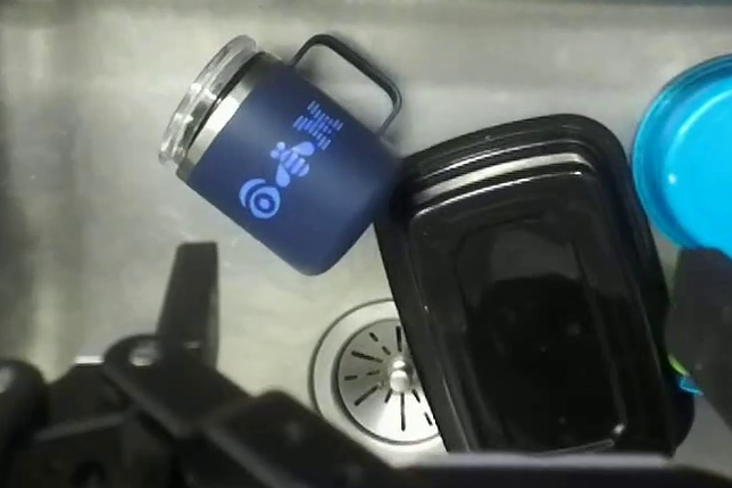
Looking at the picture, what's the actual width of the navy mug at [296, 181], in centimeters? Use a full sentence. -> To fit around the navy mug at [296, 181], the fingers should spread 12.1 cm.
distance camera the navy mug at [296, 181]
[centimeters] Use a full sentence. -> The range from the camera to the navy mug at [296, 181] is 43.5 cm.
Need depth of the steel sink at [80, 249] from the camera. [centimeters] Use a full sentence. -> The distance from the camera to the steel sink at [80, 249] is 55.7 cm.
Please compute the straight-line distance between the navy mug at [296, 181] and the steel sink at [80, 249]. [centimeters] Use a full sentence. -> The segment joining the navy mug at [296, 181] and the steel sink at [80, 249] has a length of 19.4 cm.
